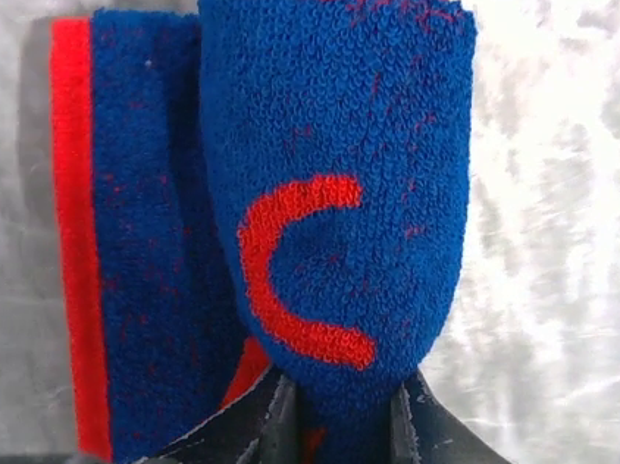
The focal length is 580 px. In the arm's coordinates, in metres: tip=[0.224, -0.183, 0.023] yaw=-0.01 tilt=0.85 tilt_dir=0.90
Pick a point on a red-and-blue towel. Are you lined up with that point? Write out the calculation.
Red-and-blue towel: at (334, 160)
Spot straight below the gripper: (316, 343)
Error right in the picture ≈ -0.021 m (measured parallel to the ground, though from here the point appears right of the landing spot)
Error up in the picture ≈ 0.052 m
Picture right, in the arm's axes = (cos(yaw), sin(yaw)) = (cos(-0.01), sin(-0.01)) = (1.000, -0.010)
Picture up, in the arm's axes = (-sin(yaw), cos(yaw)) = (0.010, 1.000)
Move = error right × picture right + error up × picture up = -0.021 × (1.000, -0.010) + 0.052 × (0.010, 1.000) = (-0.020, 0.052) m
Goal = tip + move = (0.224, -0.183) + (-0.020, 0.052) = (0.204, -0.131) m
Length of the move = √((-0.020)² + 0.052²) = 0.056 m
Lined up (within 0.02 m)? 0.056 ≥ 0.02, so no
